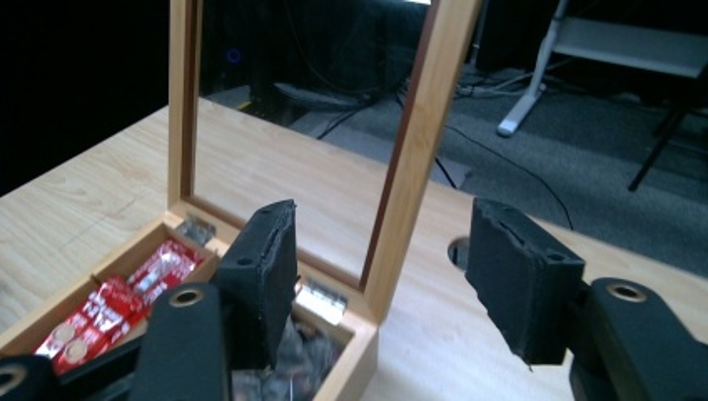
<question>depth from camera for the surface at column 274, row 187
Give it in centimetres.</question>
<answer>about 29.9 cm</answer>
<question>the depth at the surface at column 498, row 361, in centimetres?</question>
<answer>about 30.4 cm</answer>
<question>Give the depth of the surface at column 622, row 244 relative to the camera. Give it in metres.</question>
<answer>about 1.174 m</answer>
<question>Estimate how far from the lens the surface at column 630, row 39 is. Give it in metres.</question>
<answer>about 1.470 m</answer>
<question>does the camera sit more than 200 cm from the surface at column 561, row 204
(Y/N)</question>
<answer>N</answer>
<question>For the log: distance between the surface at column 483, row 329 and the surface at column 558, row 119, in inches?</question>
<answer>about 65.9 in</answer>
